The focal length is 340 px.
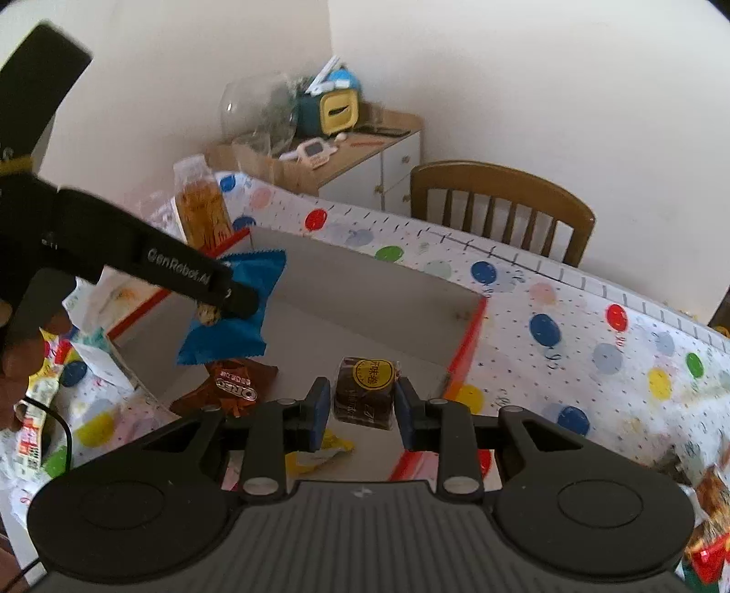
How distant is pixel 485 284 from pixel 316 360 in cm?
24.5

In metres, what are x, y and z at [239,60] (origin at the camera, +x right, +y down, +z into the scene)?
(-0.324, -0.651, 0.696)

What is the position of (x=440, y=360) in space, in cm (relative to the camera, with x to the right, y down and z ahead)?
(8.0, 5.6, 33.7)

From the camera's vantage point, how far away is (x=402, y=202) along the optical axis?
105.3 cm

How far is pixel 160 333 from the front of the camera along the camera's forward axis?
30.3 cm

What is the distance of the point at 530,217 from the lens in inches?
28.30

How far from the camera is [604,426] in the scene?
10.56 inches

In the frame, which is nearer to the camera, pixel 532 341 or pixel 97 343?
pixel 97 343

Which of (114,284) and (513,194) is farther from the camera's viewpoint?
(513,194)

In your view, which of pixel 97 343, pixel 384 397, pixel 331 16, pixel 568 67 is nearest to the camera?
pixel 384 397

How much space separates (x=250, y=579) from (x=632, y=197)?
1201 mm

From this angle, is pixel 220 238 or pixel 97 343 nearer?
pixel 97 343

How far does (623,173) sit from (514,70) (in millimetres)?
452

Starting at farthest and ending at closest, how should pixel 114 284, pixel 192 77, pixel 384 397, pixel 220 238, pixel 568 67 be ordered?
pixel 568 67 > pixel 192 77 > pixel 220 238 > pixel 114 284 > pixel 384 397

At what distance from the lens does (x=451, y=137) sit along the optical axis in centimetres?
100.2

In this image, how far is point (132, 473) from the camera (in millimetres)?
51

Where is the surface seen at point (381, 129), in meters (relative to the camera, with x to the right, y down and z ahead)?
(0.063, -0.546, 0.967)

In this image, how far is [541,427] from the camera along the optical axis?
75 mm

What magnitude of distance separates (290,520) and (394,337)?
30.9cm

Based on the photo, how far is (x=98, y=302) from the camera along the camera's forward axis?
11.74 inches

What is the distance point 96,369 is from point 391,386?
0.39 m

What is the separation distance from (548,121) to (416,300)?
896 millimetres

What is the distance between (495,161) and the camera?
978mm
